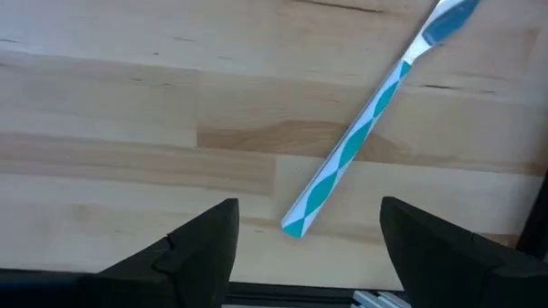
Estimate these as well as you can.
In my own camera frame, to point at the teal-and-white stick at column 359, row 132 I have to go up.
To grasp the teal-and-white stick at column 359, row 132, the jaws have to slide right.
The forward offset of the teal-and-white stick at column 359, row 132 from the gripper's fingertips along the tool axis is 3 inches.
